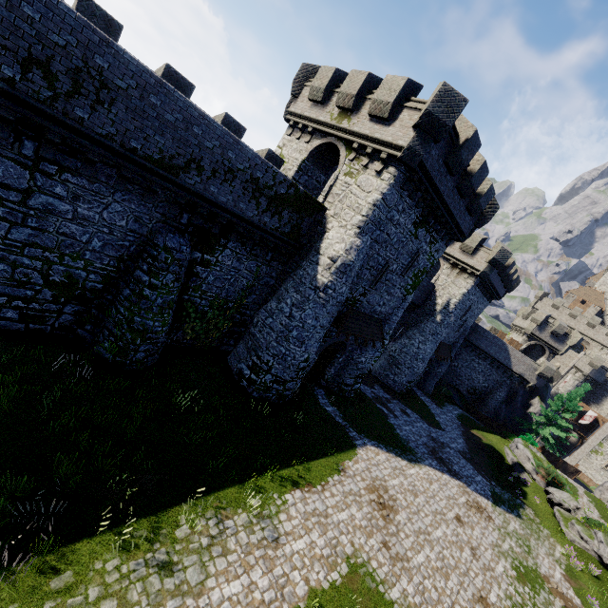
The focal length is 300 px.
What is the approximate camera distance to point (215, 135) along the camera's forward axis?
11.1m

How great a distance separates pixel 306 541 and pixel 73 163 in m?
14.6

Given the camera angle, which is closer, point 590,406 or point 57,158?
point 57,158

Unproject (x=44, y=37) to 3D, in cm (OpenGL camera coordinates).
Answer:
(-650, 667, -761)

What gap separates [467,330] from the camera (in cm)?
3706

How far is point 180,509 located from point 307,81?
22.4 m

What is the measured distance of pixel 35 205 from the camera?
9.71 m

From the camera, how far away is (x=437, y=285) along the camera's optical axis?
3153cm

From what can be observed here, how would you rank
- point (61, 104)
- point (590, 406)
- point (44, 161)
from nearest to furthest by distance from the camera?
point (61, 104) → point (44, 161) → point (590, 406)

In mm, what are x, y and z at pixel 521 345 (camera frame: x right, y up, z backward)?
(32021, -6096, -44844)

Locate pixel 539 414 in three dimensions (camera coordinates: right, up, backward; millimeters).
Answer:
(32001, -15063, -41375)

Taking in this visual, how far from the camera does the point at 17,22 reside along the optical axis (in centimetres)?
725

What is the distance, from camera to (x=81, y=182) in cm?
1005

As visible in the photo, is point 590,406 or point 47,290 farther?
point 590,406

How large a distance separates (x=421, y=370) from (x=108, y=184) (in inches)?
1190

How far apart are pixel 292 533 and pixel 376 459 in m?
8.59

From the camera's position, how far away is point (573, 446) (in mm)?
53406

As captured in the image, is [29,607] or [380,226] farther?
[380,226]

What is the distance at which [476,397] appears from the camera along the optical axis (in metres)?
43.8

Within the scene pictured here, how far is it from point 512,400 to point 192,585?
155 feet

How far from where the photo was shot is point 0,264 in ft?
32.9

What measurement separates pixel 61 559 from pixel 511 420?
49.7 m

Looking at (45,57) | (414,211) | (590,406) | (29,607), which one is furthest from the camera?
(590,406)
